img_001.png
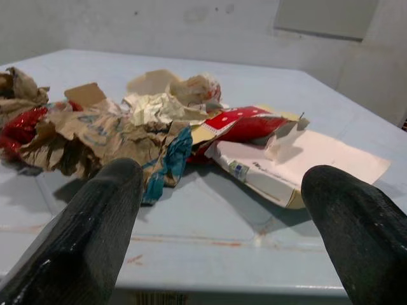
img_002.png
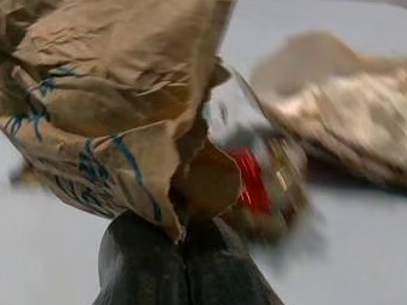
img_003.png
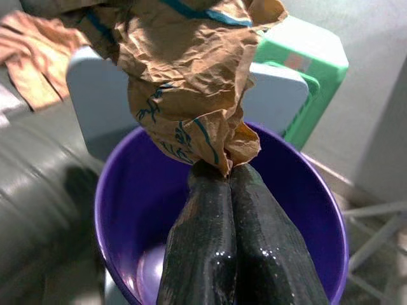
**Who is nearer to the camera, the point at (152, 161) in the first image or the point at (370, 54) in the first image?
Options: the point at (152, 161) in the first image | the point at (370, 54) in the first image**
the point at (152, 161) in the first image

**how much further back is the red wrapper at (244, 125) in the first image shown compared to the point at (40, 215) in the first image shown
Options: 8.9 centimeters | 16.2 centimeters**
8.9 centimeters

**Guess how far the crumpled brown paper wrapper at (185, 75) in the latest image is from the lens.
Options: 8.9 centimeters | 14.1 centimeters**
8.9 centimeters

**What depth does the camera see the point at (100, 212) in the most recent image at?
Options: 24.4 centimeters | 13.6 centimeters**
24.4 centimeters

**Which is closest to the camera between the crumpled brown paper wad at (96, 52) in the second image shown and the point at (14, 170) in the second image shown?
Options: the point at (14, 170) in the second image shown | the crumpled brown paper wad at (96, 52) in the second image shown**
the crumpled brown paper wad at (96, 52) in the second image shown

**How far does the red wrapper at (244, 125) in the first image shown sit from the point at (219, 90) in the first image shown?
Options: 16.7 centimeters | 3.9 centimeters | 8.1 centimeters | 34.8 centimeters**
8.1 centimeters

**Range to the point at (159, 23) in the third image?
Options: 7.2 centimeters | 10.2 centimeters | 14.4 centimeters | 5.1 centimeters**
10.2 centimeters

